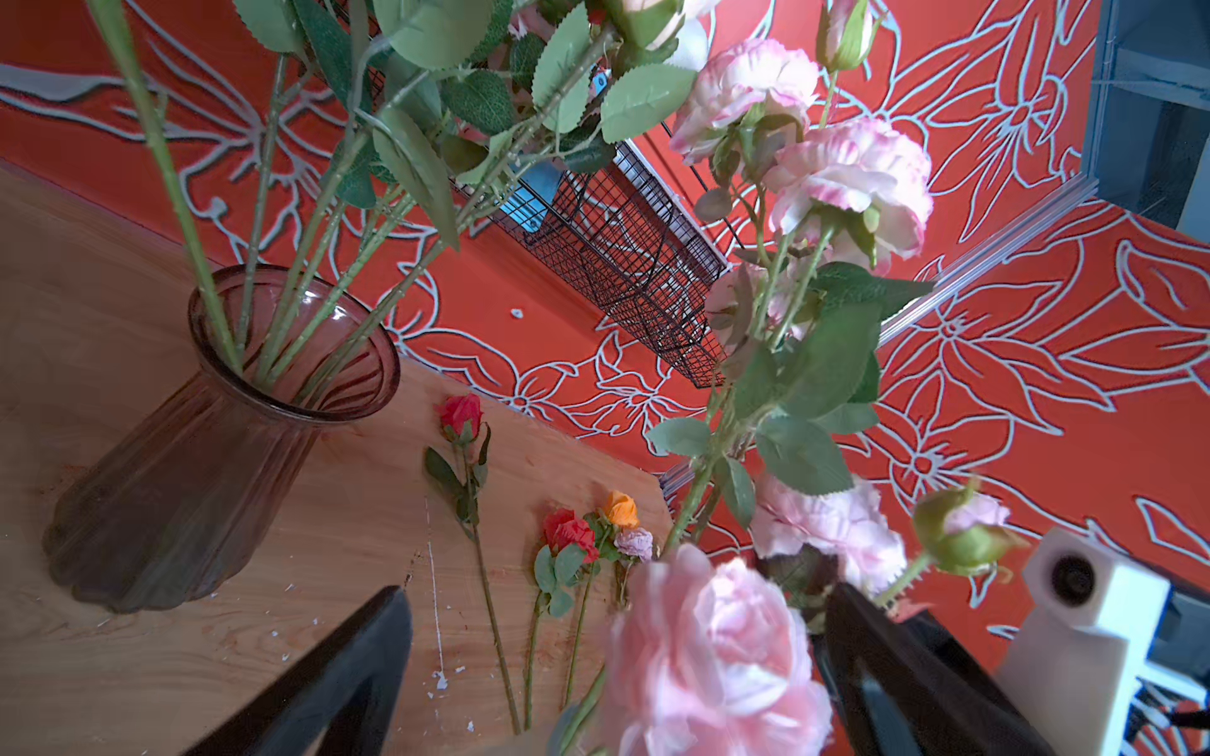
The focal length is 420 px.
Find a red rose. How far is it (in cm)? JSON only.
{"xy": [460, 411], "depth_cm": 54.5}
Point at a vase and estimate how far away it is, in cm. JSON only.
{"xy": [161, 521], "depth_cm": 23.3}
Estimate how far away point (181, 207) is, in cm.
16.7
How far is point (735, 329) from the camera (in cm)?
21.3
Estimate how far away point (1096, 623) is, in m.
0.165
